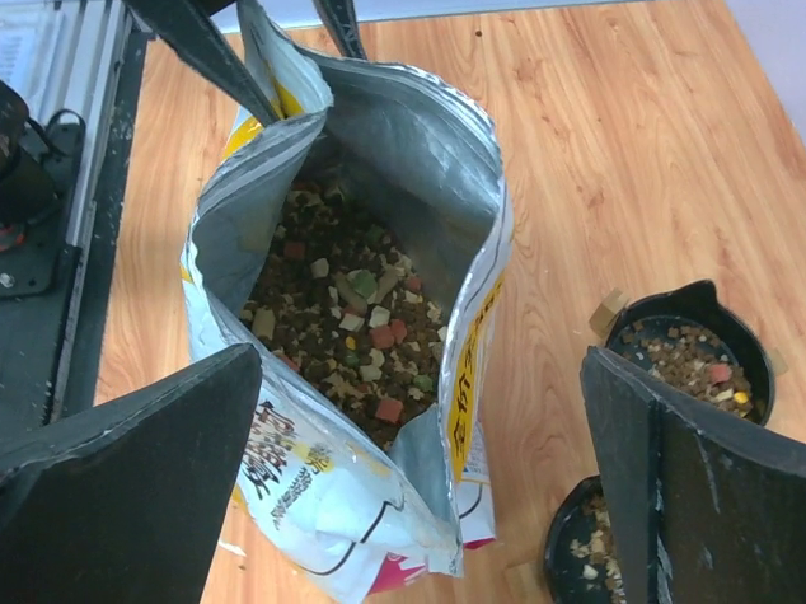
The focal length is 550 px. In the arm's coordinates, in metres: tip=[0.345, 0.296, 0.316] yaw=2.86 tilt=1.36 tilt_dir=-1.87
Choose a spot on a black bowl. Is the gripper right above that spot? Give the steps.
Black bowl: at (688, 305)
Where the gripper would land: (410, 503)
Gap right in the image ≈ 0.222 m
Gap up in the image ≈ 0.144 m
Image right, in the arm's axes = (cos(yaw), sin(yaw)) = (cos(2.86), sin(2.86)) = (-0.961, 0.278)
Image up, in the arm's axes = (-sin(yaw), cos(yaw)) = (-0.278, -0.961)
Move = gap right × image right + gap up × image up = 0.222 × (-0.961, 0.278) + 0.144 × (-0.278, -0.961) = (-0.253, -0.077) m
Target = tip + move = (0.345, 0.296) + (-0.253, -0.077) = (0.092, 0.219) m
Distance to move = √((-0.253)² + (-0.077)²) = 0.264 m
Lined up (within 0.02 m)? 0.264 ≥ 0.02, so no
